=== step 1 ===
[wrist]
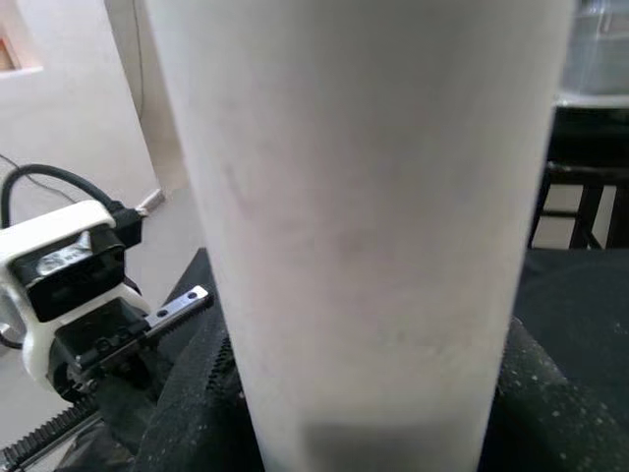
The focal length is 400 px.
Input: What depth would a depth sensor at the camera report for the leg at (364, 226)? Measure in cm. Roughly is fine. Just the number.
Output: 5
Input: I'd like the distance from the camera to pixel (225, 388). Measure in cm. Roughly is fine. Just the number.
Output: 6
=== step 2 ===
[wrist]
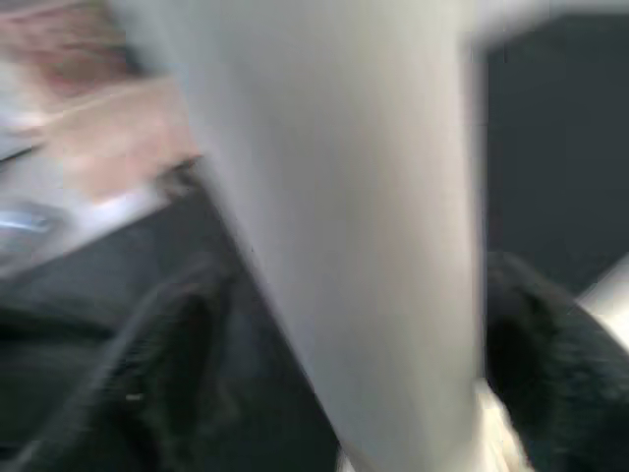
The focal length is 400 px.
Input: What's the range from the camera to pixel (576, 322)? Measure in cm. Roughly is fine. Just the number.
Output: 6
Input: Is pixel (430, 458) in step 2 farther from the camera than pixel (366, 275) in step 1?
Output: yep
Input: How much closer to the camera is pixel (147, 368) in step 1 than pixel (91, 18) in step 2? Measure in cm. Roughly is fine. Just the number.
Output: 62
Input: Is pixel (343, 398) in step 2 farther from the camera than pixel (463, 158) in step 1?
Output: yep
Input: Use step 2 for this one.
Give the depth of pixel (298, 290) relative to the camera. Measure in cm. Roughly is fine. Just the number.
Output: 7
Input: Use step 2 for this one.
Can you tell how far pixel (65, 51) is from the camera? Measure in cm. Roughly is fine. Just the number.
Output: 83
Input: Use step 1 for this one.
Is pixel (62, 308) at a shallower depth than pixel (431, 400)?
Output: nope
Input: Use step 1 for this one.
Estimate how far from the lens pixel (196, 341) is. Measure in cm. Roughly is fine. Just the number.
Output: 7
